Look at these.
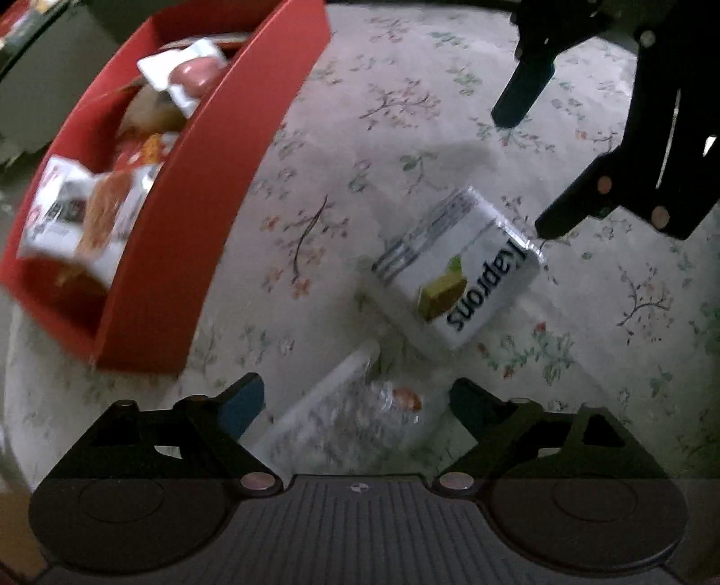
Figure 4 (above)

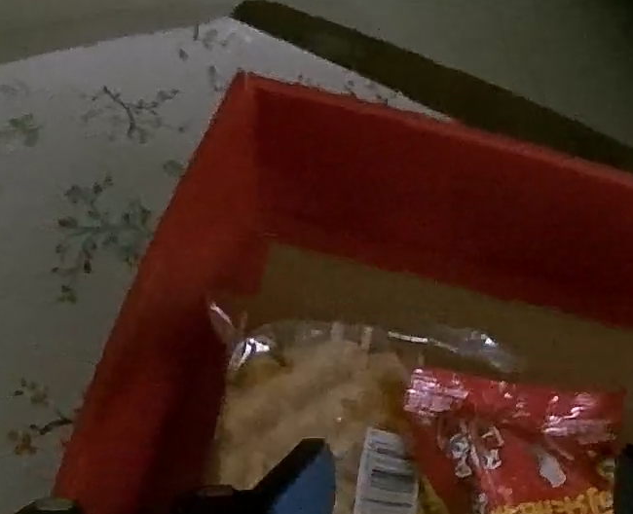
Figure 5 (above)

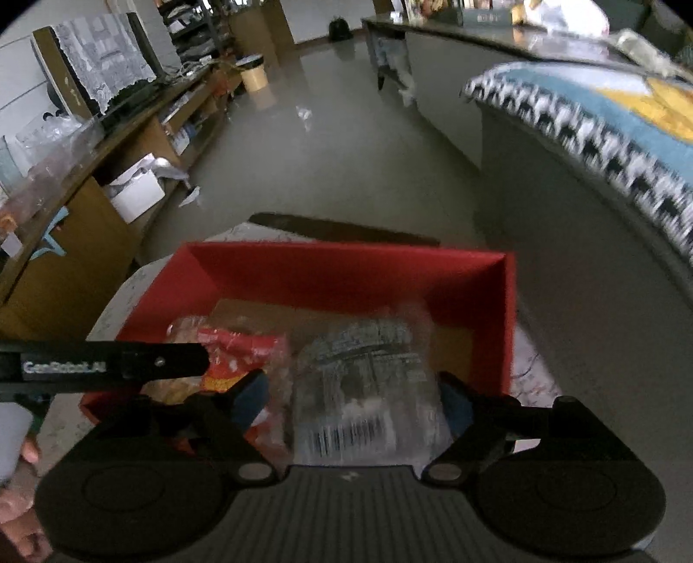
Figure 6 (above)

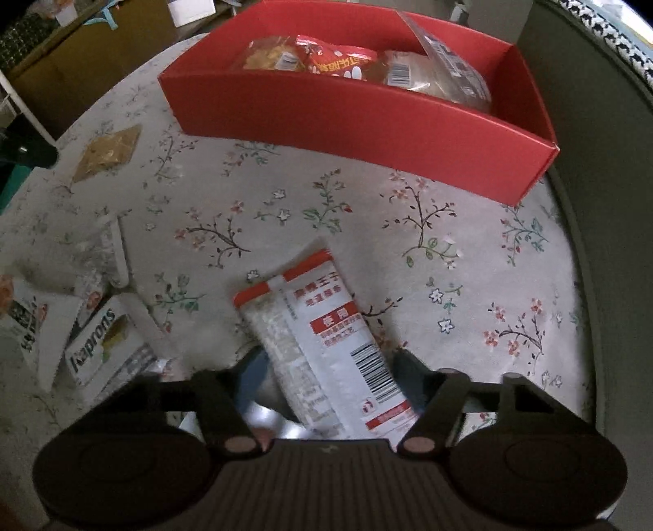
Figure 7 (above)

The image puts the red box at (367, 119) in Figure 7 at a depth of 17 centimetres.
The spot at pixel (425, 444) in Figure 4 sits 14 centimetres from the camera.
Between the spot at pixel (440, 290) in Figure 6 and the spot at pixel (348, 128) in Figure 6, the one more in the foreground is the spot at pixel (440, 290) in Figure 6.
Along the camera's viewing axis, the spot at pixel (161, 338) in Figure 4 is 15 centimetres out.
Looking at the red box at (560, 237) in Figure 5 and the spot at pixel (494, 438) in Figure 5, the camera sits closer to the spot at pixel (494, 438) in Figure 5.
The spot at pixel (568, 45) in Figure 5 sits 77 centimetres from the camera.
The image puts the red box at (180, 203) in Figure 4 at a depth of 14 centimetres.
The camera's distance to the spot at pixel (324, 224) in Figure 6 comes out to 39 centimetres.
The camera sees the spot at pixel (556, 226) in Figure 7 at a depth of 19 centimetres.
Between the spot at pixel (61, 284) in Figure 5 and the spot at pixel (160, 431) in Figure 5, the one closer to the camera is the spot at pixel (160, 431) in Figure 5.
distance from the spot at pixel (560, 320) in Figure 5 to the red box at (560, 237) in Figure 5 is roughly 4 centimetres
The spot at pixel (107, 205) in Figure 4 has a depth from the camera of 12 centimetres.
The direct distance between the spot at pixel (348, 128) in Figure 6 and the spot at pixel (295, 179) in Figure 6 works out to 37 centimetres.
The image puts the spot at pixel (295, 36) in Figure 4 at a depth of 17 centimetres.
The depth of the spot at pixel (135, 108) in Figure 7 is 26 centimetres.
